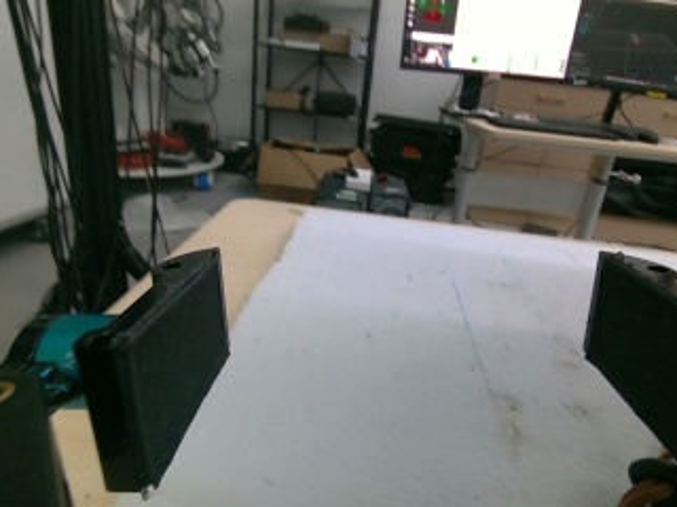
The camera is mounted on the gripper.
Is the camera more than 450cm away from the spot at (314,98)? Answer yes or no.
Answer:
no
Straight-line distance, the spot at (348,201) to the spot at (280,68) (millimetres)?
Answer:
About 2120mm apart.
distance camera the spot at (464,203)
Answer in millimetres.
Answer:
I'd estimate 1915mm.
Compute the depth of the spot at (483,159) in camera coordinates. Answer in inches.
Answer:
The depth is 99.4in.
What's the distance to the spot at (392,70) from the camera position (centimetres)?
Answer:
The depth is 312.9cm.
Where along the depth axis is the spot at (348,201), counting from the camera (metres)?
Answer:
I'd say 1.596m.
